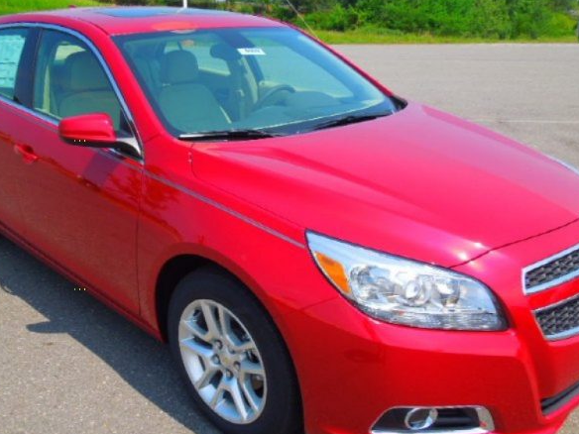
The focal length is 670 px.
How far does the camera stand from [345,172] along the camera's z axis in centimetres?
262

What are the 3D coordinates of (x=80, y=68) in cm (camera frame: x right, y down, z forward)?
(-107, -76, 343)

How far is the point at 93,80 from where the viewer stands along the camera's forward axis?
3.30 meters

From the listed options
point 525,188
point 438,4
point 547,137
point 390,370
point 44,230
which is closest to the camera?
point 390,370

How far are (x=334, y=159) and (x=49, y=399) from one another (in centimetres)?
166

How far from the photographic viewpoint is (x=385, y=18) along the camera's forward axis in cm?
5295

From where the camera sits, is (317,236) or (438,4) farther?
(438,4)

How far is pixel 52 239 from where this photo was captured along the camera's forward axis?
355 centimetres

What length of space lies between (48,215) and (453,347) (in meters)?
2.30

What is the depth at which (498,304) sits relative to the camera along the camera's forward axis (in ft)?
7.07

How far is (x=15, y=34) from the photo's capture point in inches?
161

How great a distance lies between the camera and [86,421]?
9.26 feet

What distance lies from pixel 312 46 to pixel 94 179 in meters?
1.77

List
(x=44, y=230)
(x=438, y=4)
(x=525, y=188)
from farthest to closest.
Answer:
(x=438, y=4) → (x=44, y=230) → (x=525, y=188)

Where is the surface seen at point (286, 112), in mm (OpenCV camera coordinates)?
(-18, -511, 3308)

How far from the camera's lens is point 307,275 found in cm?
222

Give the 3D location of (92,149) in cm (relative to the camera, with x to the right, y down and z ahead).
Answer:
(-91, -31, 311)

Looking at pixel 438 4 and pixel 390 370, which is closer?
pixel 390 370

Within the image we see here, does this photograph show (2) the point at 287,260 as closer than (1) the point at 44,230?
Yes

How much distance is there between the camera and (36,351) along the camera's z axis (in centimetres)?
337

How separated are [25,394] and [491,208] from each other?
2.17 metres

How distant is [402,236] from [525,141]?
6.49 metres

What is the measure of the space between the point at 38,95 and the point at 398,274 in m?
2.41
